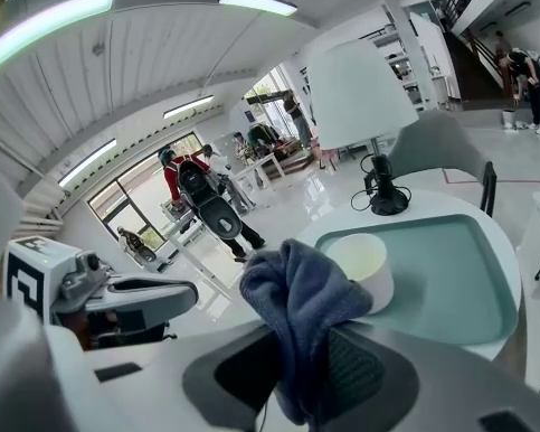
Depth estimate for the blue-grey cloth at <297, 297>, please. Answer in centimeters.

about 9.1 cm

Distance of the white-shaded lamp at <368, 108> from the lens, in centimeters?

about 22.0 cm

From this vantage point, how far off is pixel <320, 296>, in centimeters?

about 8.9 cm

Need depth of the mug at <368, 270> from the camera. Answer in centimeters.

about 16.2 cm

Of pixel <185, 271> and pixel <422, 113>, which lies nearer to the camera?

pixel <422, 113>

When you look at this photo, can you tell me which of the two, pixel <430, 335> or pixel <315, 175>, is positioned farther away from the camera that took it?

pixel <315, 175>

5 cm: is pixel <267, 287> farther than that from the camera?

yes

